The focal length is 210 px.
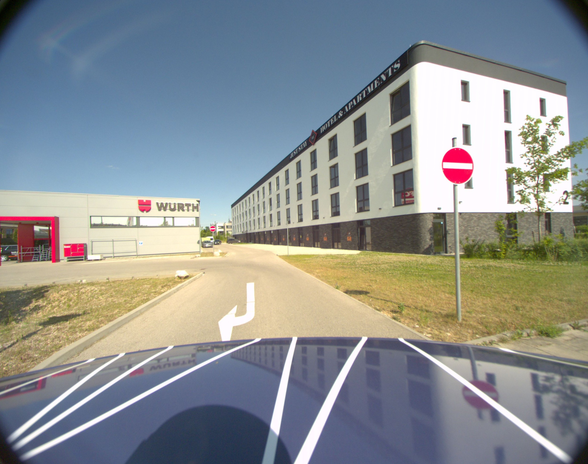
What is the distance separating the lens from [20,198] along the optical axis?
1880cm

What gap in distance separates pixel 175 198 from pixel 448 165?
2675 centimetres

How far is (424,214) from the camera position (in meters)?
13.9

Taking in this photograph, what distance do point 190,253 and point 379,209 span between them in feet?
70.6

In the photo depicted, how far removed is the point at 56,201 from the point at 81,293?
1898 centimetres

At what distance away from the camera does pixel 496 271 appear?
748 cm

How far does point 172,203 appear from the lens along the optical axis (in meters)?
24.0

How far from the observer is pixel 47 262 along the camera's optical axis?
21300mm

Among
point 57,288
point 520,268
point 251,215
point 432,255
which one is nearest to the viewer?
point 520,268

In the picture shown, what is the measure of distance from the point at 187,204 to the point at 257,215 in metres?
25.3

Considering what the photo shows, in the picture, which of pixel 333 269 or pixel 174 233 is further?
pixel 174 233

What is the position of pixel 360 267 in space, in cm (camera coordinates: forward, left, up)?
(987, -312, -157)

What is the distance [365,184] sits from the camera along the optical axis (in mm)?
18747

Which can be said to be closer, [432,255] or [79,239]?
[432,255]

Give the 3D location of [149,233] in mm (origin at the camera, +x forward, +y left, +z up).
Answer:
(22977, 16225, 96)

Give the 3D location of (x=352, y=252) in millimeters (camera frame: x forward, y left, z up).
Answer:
(19654, -5467, -1682)

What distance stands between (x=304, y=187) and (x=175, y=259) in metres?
17.8

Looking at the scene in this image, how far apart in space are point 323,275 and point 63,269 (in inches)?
776

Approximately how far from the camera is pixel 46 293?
855 centimetres

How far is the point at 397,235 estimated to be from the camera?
1577cm

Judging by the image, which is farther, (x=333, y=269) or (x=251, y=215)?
(x=251, y=215)

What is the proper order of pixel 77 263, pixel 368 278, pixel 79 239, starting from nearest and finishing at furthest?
pixel 368 278
pixel 77 263
pixel 79 239

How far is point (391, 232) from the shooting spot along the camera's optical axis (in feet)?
53.2
